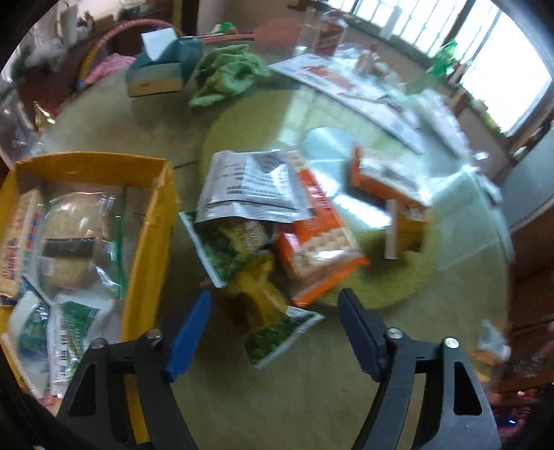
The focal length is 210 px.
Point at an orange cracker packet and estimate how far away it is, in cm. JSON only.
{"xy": [318, 250], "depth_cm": 14.5}
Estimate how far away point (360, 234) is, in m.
0.196
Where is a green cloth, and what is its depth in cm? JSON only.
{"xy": [228, 71], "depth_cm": 20.8}
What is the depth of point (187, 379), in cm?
13.0
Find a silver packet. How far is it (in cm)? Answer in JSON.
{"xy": [249, 185], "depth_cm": 13.0}
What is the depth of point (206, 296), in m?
0.103
